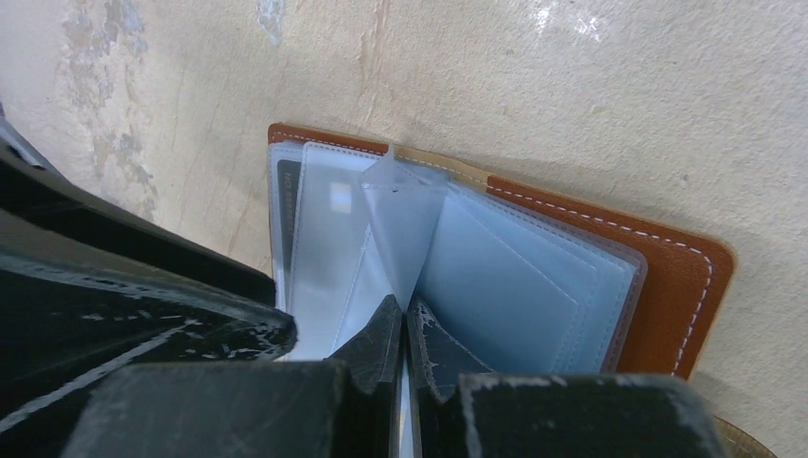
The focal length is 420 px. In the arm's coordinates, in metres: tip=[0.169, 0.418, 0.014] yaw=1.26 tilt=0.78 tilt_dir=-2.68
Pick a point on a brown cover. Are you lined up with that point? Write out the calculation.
Brown cover: at (691, 261)
Spot straight below the gripper: (417, 300)
Error right in the image ≈ 0.082 m
Error up in the image ≈ 0.034 m
Image right, in the arm's axes = (cos(yaw), sin(yaw)) = (cos(1.26), sin(1.26)) = (0.306, 0.952)
Image up, in the arm's axes = (-sin(yaw), cos(yaw)) = (-0.952, 0.306)
Move = error right * image right + error up * image up = 0.082 * (0.306, 0.952) + 0.034 * (-0.952, 0.306) = (-0.007, 0.088) m
Target = tip + move = (0.169, 0.418) + (-0.007, 0.088) = (0.162, 0.506) m
Length of the move = sqrt((-0.007)^2 + 0.088^2) = 0.088 m
Lined up (within 0.02 m)? 0.088 >= 0.02, so no
